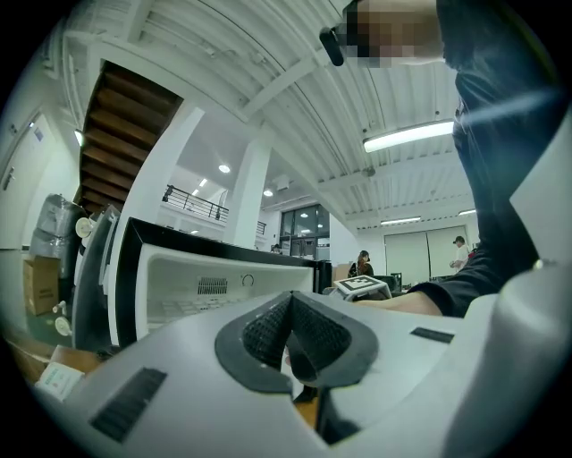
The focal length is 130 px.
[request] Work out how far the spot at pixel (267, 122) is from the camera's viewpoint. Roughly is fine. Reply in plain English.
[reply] I'd say 5 ft.
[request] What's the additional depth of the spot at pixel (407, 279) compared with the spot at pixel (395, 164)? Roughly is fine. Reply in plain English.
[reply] Something like 6 ft.
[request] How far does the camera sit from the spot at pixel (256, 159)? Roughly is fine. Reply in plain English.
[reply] Roughly 4 ft from the viewpoint.
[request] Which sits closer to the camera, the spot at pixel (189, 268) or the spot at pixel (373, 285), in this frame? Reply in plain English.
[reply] It looks like the spot at pixel (373, 285) is nearer.
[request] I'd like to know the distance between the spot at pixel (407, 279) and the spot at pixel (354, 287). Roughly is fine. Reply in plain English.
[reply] approx 18 ft
